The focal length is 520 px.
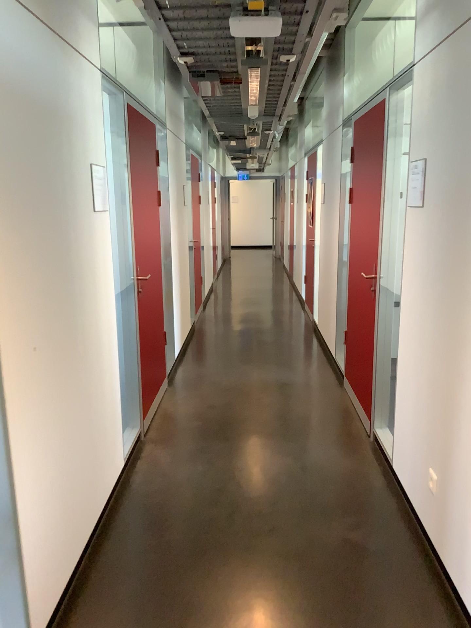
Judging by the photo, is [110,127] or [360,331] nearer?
[110,127]

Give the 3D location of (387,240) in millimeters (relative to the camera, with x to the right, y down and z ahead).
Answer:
(934, -407, 3197)

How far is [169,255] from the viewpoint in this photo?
4.62 meters

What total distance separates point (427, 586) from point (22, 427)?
1.68 m

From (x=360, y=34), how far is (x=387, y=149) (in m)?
2.07

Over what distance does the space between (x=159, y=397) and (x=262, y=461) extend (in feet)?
4.12

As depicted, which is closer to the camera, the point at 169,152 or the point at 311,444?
the point at 311,444

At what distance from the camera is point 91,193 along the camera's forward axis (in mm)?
2385

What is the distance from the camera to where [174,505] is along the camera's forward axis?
268 cm

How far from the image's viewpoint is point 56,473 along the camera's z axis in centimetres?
190

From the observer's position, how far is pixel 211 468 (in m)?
3.06

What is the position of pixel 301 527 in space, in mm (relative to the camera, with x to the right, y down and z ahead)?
(319, 1045, 2486)

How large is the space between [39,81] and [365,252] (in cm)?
255

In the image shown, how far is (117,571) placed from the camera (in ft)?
7.29

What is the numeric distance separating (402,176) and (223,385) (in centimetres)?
230

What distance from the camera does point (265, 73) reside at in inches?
129

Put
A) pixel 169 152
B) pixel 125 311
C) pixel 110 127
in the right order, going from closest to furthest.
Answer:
pixel 110 127 < pixel 125 311 < pixel 169 152

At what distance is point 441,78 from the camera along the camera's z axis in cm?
206

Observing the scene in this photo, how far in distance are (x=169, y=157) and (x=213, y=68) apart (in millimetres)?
1750

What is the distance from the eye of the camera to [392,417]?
2967 millimetres

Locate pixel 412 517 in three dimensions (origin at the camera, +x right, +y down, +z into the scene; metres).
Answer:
(0.86, 1.02, 2.53)

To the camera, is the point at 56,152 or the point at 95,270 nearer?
the point at 56,152

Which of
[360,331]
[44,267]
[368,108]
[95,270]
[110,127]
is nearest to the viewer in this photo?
[44,267]
